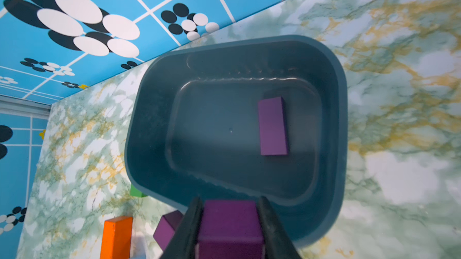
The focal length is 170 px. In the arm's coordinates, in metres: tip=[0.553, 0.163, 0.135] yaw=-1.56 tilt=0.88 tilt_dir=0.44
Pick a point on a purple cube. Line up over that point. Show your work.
Purple cube: pixel (230, 239)
Spot straight below the gripper: (225, 206)
Gap right in the image ~ 0.014 m
Gap up in the image ~ -0.007 m
Image right, in the arm's axes = (cos(yaw), sin(yaw)) = (cos(-1.56), sin(-1.56)) = (0.011, -1.000)
Image up, in the arm's axes = (-sin(yaw), cos(yaw)) = (1.000, 0.011)
Move = gap right * image right + gap up * image up = 0.014 * (0.011, -1.000) + (-0.007) * (1.000, 0.011) = (-0.007, -0.014) m
Target = tip + move = (0.553, 0.163) + (-0.007, -0.014) = (0.546, 0.149) m
Length of the move = sqrt((-0.007)**2 + (-0.014)**2) = 0.016 m
Lined up before the move (within 0.02 m)? 0.016 < 0.02, so yes
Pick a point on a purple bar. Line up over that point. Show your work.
Purple bar: pixel (271, 128)
Spot straight below the gripper: (225, 206)
Gap right in the image ~ 0.011 m
Gap up in the image ~ 0.059 m
Image right, in the arm's axes = (cos(yaw), sin(yaw)) = (cos(-1.56), sin(-1.56)) = (0.011, -1.000)
Image up, in the arm's axes = (-sin(yaw), cos(yaw)) = (1.000, 0.011)
Move = gap right * image right + gap up * image up = 0.011 * (0.011, -1.000) + 0.059 * (1.000, 0.011) = (0.059, -0.010) m
Target = tip + move = (0.553, 0.163) + (0.059, -0.010) = (0.612, 0.153) m
Length of the move = sqrt(0.059**2 + (-0.010)**2) = 0.060 m
Lined up before the move (within 0.02 m)? 0.060 >= 0.02, so no
